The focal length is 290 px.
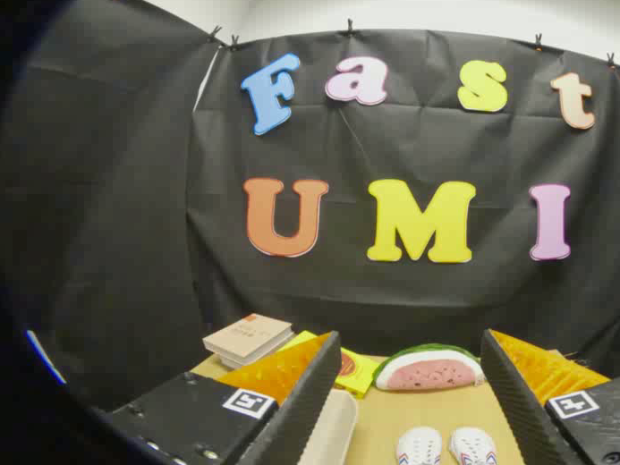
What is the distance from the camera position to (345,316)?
967mm

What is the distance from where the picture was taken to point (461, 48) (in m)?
0.805

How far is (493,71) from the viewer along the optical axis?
0.766 meters

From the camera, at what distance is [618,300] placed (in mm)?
590

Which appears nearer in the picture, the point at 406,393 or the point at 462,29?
the point at 406,393

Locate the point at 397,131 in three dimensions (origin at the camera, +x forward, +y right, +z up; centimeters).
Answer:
(89.0, 28.0, 39.6)

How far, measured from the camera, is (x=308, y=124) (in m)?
1.002

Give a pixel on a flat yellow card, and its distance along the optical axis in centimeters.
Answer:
[352, 371], 68.6 centimeters

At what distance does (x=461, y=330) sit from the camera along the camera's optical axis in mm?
835

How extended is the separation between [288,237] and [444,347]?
64.7cm

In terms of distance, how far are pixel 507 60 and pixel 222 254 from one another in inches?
56.58

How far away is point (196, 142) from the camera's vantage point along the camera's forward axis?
1111mm

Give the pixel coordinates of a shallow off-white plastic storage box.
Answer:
[331,433]

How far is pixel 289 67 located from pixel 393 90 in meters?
0.474

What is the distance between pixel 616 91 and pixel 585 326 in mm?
1187

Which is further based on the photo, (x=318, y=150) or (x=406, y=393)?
(x=318, y=150)

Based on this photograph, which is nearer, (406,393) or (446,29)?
(406,393)

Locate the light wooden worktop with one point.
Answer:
(386, 433)

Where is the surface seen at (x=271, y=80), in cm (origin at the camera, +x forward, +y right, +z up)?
(106.1, -22.5, 70.7)

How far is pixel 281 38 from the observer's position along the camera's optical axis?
1.048 metres
